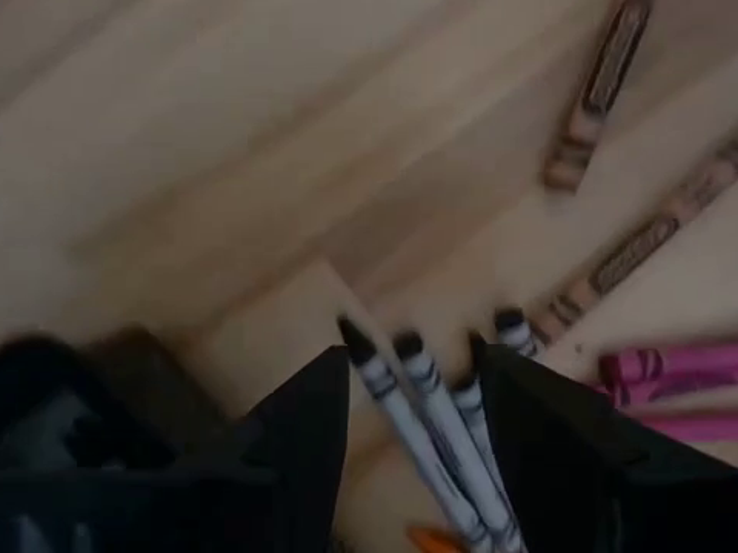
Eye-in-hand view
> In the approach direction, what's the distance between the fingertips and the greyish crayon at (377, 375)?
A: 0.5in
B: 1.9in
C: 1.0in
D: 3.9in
C
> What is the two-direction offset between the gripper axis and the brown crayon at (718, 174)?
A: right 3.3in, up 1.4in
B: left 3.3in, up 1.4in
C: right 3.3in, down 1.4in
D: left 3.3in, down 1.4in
A
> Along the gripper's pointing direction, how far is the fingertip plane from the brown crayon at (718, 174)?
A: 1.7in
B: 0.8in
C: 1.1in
A
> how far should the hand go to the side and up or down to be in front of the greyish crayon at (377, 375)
left 0.4in, down 0.6in
